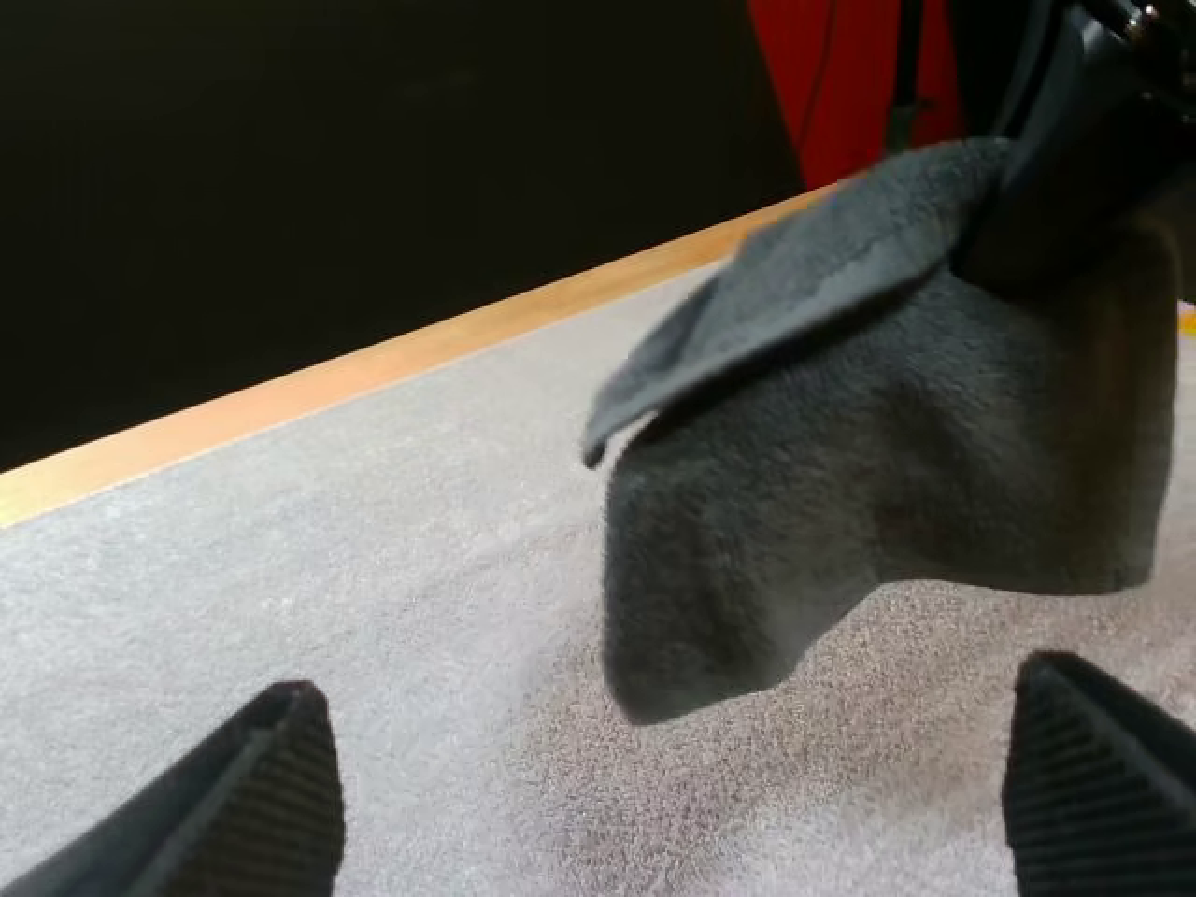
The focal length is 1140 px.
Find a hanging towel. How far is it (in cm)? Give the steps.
Location: (879, 469)
Edge pixels: (817, 205), (924, 579)
Size in pixels = √((924 − 817)² + (579 − 205)²) = 389 px
Real size ≈ 10.3 cm
Distance = focal length × real size ÷ size in pixels = 1140 × 10.3 ÷ 389 = 30.2 cm
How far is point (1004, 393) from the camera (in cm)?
27.8
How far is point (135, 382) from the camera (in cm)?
116.3
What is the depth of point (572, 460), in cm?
62.6
